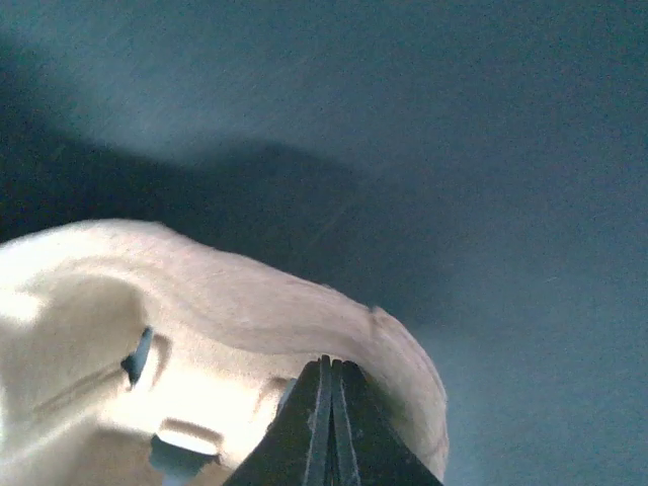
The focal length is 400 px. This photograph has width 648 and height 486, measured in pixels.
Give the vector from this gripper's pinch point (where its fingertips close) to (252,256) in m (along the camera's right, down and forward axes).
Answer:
(-0.022, -0.030, 0.019)

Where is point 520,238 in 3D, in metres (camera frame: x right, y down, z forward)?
(0.059, -0.002, 0.117)

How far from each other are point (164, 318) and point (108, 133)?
53 millimetres

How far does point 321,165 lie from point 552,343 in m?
0.092

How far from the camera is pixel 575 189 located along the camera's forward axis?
11.4 centimetres

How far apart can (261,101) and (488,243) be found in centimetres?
7.6

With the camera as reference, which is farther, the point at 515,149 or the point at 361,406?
the point at 515,149

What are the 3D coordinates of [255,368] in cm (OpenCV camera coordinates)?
(-1.9, 3.7, 11.8)

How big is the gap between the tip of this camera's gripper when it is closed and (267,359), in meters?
0.027

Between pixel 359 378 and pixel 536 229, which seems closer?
pixel 359 378

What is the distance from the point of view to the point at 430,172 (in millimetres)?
111

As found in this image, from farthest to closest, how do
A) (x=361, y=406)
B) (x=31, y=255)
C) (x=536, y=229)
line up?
(x=536, y=229)
(x=31, y=255)
(x=361, y=406)

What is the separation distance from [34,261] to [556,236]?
14.2cm

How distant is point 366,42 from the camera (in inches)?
4.06

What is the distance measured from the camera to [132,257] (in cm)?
10.0

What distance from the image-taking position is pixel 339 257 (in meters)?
0.115

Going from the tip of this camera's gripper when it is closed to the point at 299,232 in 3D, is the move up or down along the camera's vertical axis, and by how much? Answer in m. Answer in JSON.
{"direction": "up", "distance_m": 0.037}

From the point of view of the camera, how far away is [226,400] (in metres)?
0.121

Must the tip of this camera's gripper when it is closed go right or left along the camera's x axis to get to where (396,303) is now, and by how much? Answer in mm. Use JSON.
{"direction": "right", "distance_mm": 20}

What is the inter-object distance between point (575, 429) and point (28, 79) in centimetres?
19.5

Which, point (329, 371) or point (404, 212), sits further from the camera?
point (404, 212)

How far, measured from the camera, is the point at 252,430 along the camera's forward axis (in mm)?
123

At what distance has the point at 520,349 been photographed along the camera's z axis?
0.124m

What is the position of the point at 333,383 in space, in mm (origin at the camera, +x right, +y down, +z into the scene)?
(3, 29, 84)

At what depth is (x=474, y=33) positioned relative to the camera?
104 millimetres

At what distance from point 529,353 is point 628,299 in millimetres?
35

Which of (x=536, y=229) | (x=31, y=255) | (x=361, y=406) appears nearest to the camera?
(x=361, y=406)
